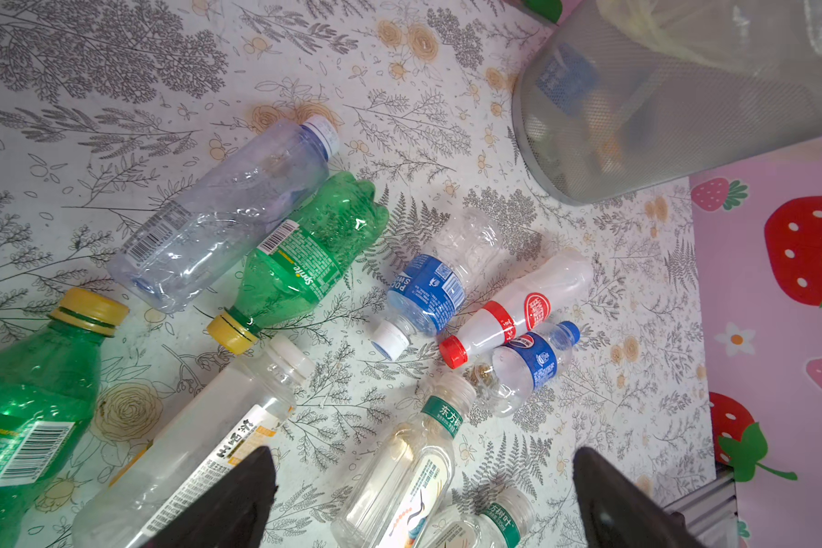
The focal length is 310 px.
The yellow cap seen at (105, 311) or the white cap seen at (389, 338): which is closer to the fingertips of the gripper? the white cap
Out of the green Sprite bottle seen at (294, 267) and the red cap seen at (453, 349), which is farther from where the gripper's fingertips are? the red cap
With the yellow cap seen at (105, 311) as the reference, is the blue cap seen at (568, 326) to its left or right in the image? right
